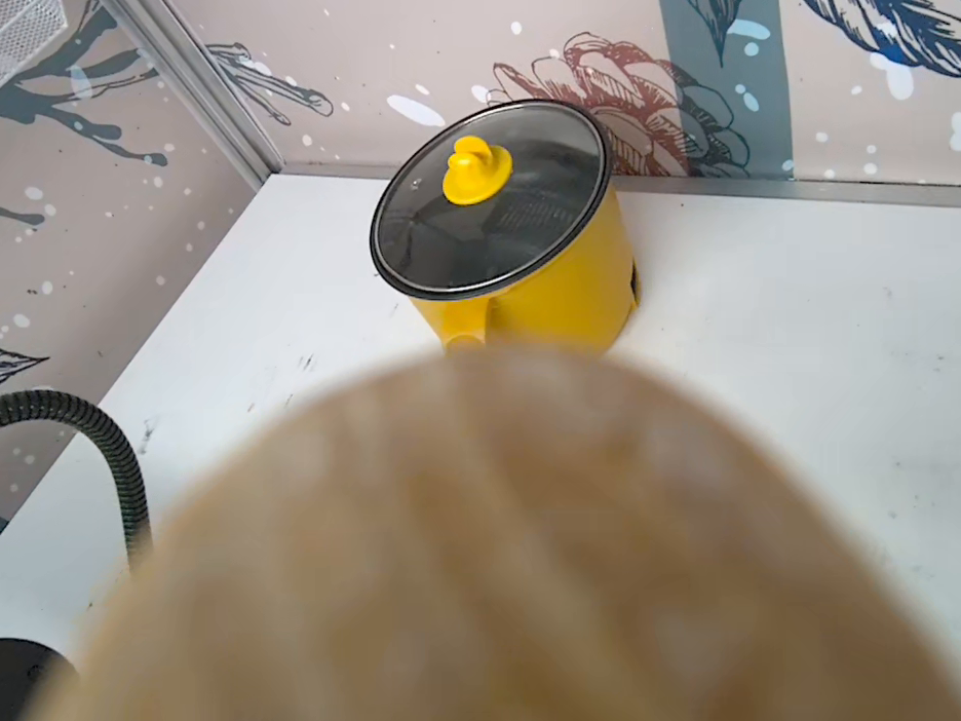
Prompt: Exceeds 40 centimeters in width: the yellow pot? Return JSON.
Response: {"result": false}

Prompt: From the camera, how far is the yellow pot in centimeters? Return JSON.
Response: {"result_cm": 43.1}

